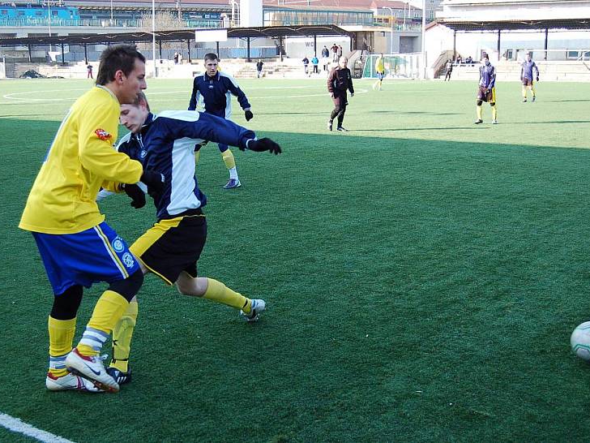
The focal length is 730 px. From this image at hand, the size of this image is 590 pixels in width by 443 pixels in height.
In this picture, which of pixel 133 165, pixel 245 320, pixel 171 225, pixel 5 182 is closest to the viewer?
pixel 133 165

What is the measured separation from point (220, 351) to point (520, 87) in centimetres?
3837

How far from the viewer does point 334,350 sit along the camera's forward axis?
15.2ft

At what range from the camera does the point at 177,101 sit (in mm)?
28762

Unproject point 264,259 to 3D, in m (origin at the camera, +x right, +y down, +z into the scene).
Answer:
(-0.28, 0.35, 6.68)

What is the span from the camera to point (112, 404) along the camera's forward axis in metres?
3.96

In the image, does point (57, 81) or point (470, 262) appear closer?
point (470, 262)

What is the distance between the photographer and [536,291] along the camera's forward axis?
564 cm

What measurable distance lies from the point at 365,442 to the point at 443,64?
57461 millimetres

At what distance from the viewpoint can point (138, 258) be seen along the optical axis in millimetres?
4301

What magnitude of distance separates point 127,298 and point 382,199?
5.72 metres

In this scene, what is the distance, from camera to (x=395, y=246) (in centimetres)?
704

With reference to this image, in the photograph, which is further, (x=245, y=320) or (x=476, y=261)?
(x=476, y=261)

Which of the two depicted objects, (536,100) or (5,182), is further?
(536,100)

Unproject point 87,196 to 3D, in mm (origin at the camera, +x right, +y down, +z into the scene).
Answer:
(-1107, -132, 3908)

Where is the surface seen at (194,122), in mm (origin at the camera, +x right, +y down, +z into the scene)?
(-578, -574, 4214)

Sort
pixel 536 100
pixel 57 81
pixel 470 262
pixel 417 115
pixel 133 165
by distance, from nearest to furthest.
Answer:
pixel 133 165, pixel 470 262, pixel 417 115, pixel 536 100, pixel 57 81

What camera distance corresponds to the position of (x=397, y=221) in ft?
26.6

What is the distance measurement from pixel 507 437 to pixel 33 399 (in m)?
2.51

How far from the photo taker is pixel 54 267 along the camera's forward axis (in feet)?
12.9

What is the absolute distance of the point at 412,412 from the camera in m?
3.78

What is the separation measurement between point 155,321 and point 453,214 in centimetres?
430

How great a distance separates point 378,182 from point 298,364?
253 inches
